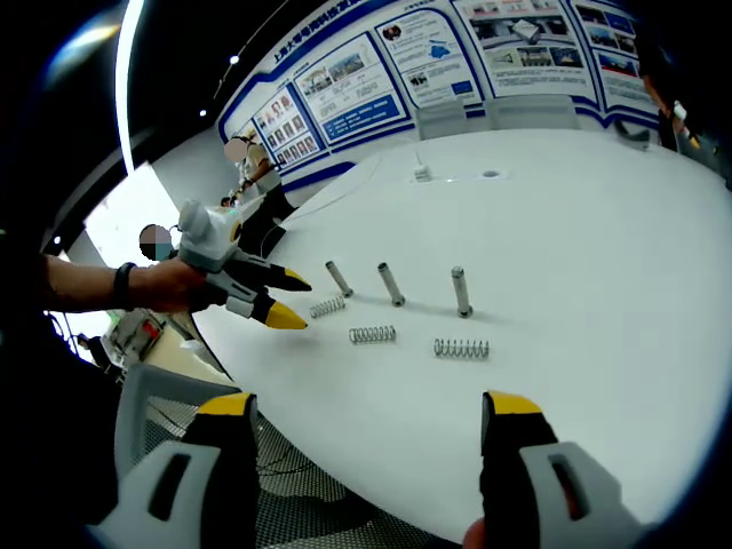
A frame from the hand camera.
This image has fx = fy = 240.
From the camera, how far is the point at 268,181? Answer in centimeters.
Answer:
It's about 213.7cm away.
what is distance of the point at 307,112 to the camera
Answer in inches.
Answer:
Looks like 92.2in.
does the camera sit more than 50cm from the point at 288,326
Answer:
Nope.
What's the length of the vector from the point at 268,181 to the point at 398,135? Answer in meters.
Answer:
My estimate is 1.410m.
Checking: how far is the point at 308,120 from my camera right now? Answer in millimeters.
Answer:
I'd estimate 2430mm.
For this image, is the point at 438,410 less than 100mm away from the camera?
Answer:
Nope.
